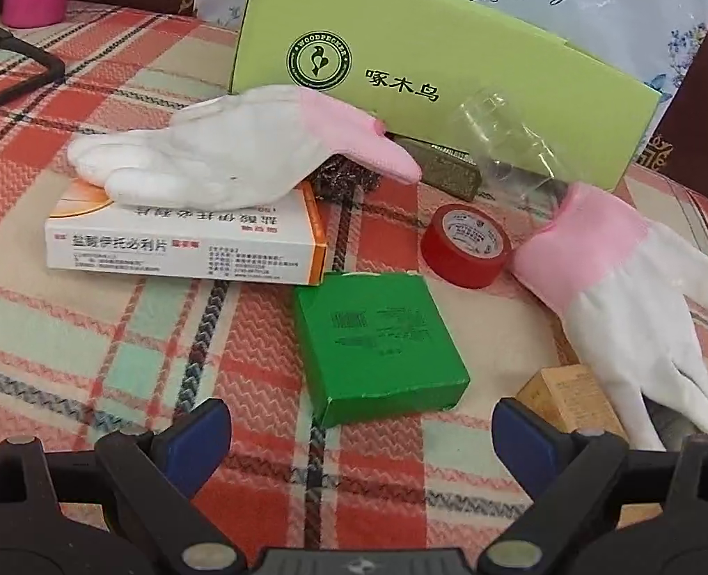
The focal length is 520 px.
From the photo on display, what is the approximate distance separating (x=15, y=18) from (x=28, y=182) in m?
0.25

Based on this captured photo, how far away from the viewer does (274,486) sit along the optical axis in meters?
0.17

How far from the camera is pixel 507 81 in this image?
28.7 centimetres

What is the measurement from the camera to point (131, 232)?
0.18 meters

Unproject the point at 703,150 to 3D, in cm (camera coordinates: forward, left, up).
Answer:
(47.8, -39.8, 15.6)

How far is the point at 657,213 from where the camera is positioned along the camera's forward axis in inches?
16.25

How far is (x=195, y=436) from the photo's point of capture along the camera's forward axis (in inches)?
4.65

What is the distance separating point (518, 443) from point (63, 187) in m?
0.23

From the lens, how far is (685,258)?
24.2 centimetres

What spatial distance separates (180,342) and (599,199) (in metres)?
0.23

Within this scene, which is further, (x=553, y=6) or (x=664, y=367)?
(x=553, y=6)

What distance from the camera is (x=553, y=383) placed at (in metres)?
0.21

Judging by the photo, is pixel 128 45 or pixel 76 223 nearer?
pixel 76 223

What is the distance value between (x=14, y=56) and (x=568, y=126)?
0.40 metres

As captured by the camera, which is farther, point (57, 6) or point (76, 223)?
point (57, 6)

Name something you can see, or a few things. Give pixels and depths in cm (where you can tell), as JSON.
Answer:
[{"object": "red tape roll", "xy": [469, 244], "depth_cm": 26.5}, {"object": "small green box", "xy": [382, 345], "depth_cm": 20.3}, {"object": "white medicine box", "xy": [187, 234], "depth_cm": 19.0}, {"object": "crumpled clear bag", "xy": [507, 136]}, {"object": "pale green lid", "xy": [438, 81], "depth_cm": 28.6}]

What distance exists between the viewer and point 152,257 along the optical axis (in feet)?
0.62

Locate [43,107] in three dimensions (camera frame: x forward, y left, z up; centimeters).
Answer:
(26.5, 19.3, 11.0)
